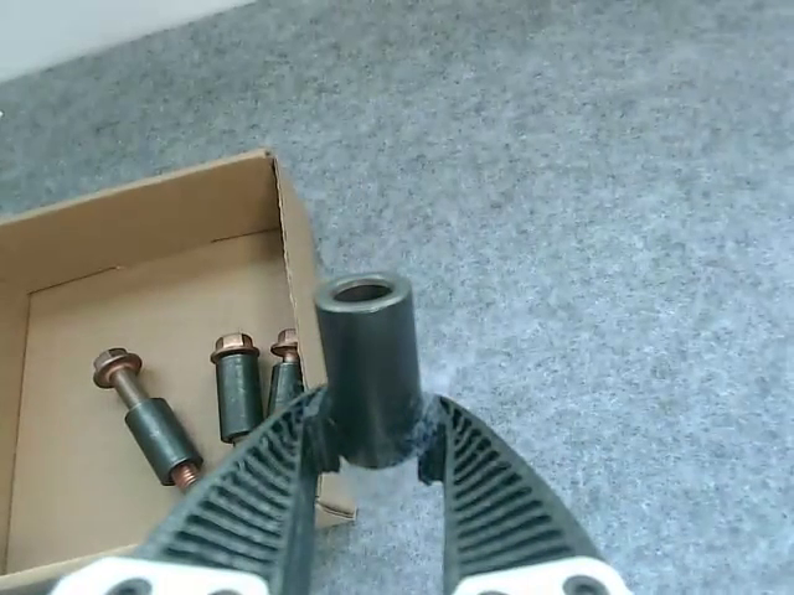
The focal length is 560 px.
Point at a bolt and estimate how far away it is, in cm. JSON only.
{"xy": [285, 347], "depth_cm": 23.2}
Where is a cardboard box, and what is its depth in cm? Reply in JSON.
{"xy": [153, 267], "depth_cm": 27.8}
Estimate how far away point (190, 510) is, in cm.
8.5
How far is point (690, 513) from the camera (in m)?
0.202
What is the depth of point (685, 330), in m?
0.229
